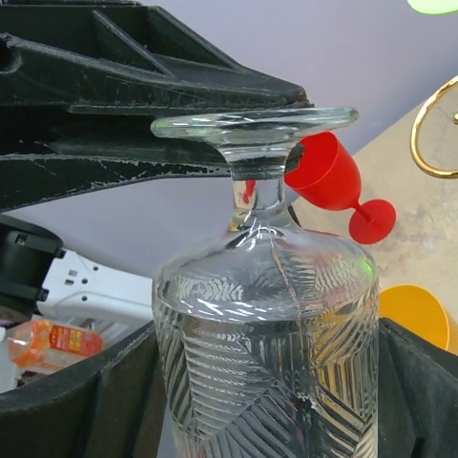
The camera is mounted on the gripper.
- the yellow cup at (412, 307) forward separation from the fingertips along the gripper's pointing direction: 13.0 centimetres.
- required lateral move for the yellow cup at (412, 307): Right.
